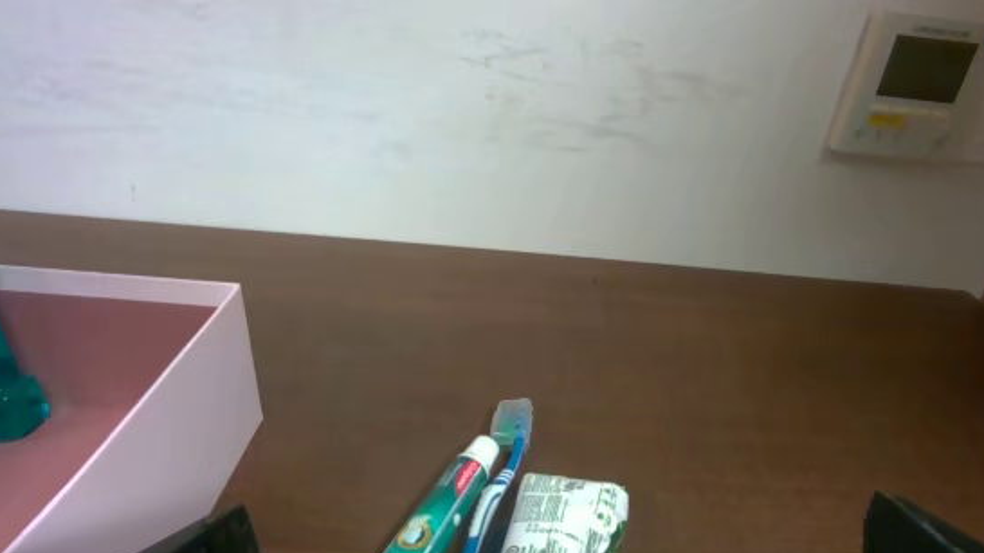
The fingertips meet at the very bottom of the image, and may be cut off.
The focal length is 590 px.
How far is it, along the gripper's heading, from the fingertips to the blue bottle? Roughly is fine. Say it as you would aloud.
nineteen centimetres
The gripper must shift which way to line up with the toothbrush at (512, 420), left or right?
left
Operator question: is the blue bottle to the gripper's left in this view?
yes
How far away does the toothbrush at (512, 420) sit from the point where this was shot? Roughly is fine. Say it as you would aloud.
thirty-six centimetres
